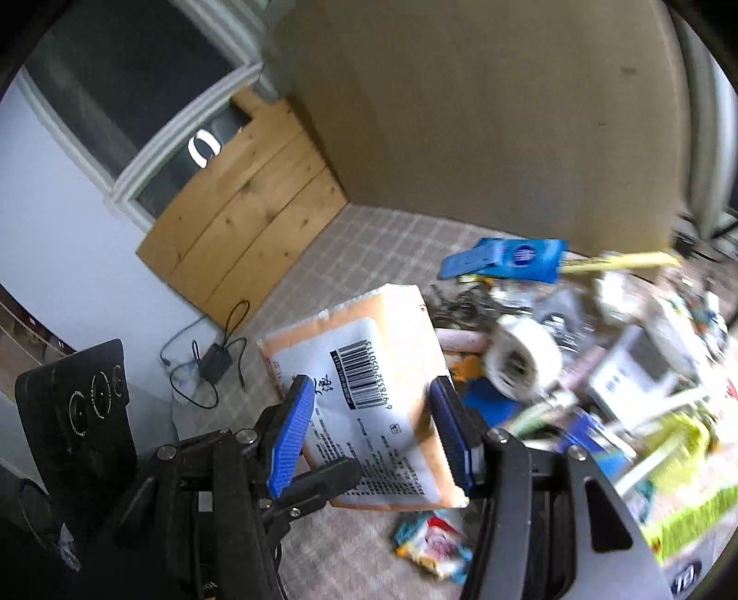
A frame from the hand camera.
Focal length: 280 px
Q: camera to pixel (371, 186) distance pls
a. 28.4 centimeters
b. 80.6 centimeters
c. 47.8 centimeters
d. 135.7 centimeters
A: c
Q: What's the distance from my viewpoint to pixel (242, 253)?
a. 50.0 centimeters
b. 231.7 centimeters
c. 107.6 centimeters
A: a
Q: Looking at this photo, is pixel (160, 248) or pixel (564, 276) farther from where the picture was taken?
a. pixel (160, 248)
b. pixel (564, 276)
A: a
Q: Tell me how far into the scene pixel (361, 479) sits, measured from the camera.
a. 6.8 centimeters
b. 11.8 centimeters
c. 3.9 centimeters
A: b
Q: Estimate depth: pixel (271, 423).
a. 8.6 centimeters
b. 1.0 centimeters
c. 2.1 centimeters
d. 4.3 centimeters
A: a
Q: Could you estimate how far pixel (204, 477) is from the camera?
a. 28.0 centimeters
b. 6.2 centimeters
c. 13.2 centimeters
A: b
